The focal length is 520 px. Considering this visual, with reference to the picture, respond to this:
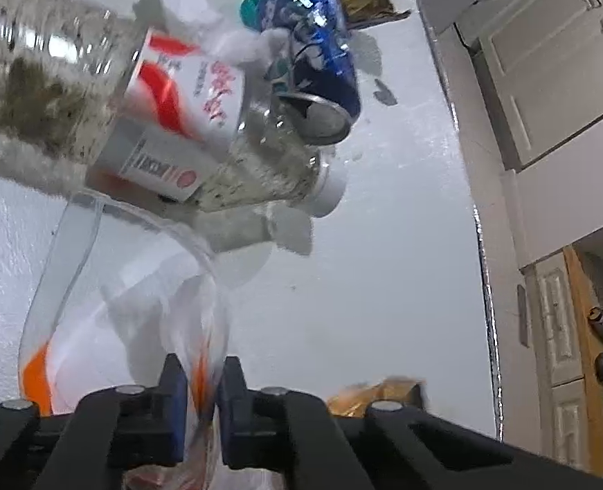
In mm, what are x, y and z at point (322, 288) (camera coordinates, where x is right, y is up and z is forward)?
(12, -24, 283)

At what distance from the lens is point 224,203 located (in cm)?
24.4

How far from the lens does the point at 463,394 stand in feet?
1.057

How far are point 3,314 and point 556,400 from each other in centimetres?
191.9

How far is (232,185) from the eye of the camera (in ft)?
0.760

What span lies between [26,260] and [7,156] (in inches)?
2.06

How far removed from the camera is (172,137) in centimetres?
20.1

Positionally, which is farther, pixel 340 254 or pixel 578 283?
pixel 578 283

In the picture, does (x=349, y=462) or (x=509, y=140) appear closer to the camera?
(x=349, y=462)

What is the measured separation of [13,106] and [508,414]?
5.748 feet

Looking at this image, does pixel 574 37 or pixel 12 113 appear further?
pixel 574 37

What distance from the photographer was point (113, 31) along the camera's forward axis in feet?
0.620

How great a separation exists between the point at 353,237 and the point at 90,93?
0.182 m

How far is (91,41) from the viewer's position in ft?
0.597

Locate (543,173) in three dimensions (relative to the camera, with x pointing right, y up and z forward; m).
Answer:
(1.042, 0.297, 2.020)

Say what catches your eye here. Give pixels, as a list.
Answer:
- clear orange-striped plastic bag [130, 297]

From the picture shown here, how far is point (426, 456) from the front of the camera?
0.078 m

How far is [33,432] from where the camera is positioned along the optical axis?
0.270 ft
